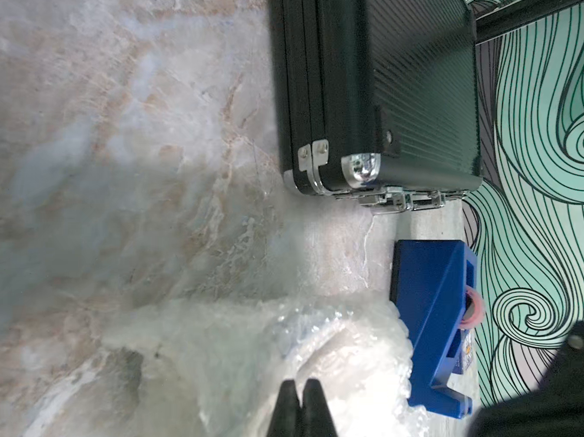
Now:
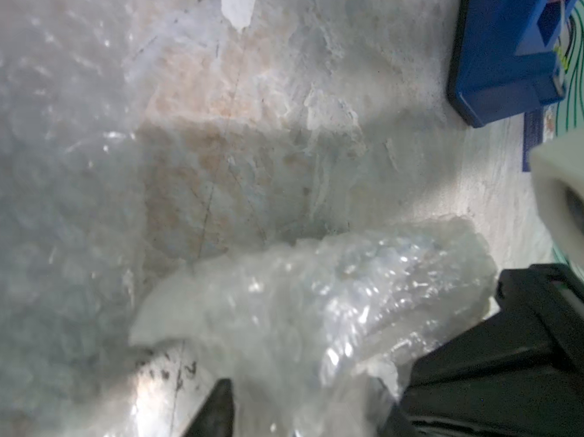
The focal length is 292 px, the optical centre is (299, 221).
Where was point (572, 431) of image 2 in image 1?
out of view
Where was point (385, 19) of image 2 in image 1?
hidden
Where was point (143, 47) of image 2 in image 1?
out of view
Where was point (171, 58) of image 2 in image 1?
out of view
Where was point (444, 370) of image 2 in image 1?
out of view
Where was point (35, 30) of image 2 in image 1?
out of view
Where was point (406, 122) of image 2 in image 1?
out of view
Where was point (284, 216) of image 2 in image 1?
out of view
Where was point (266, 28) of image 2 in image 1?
out of view
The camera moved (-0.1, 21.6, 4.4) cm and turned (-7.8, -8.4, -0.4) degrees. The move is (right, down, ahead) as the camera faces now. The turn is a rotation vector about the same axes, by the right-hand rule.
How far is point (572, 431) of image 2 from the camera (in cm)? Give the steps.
Same point in image 1: out of view, so can't triangulate
Depth by eye ≈ 8.8 cm
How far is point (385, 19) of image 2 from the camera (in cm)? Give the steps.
Same point in image 1: hidden, so can't triangulate
Depth by eye ≈ 18.5 cm
